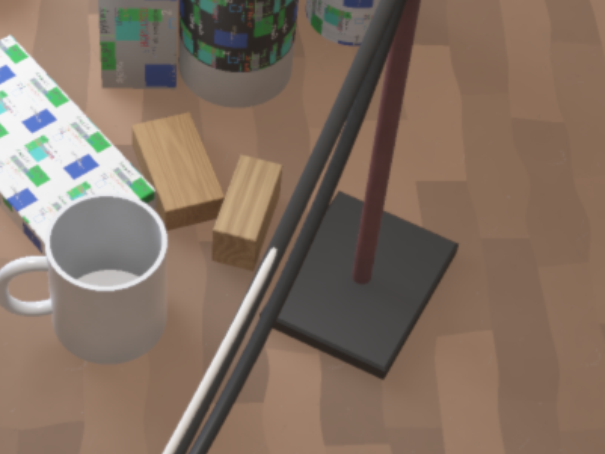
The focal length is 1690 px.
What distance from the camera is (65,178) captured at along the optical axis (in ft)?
3.976

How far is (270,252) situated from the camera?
91.8cm

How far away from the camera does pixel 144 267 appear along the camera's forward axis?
1.173m

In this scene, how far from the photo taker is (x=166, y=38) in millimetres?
1251

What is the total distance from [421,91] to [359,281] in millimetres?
202

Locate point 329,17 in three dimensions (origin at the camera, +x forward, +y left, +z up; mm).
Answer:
(1312, -21, 161)

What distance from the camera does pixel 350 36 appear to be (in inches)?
51.99

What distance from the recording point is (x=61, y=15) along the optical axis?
1334 mm

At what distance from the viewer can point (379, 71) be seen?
95.6cm

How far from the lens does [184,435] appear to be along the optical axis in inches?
35.52

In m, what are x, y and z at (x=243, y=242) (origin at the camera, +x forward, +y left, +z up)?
(1.176, 0.041, -0.011)

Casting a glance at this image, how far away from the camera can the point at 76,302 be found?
1.094 m

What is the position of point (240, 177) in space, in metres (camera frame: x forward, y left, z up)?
(1.203, 0.044, 0.035)
